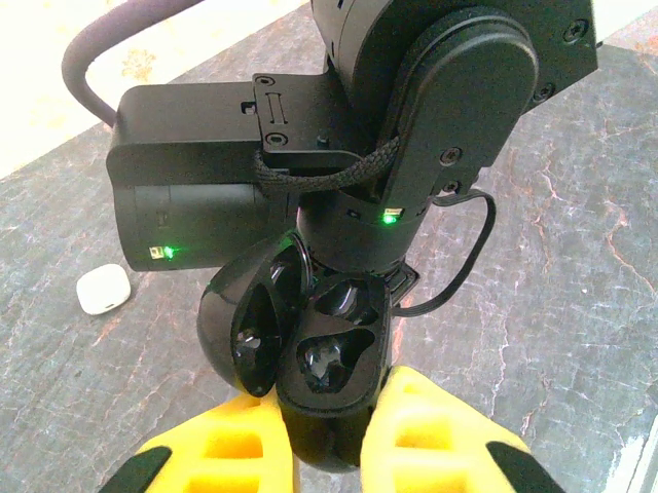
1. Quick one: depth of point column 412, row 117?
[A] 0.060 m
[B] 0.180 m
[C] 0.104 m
[C]
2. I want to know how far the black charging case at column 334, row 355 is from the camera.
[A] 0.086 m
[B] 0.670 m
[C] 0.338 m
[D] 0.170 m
[A]
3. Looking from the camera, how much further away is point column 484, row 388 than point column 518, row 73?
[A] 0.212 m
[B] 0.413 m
[A]
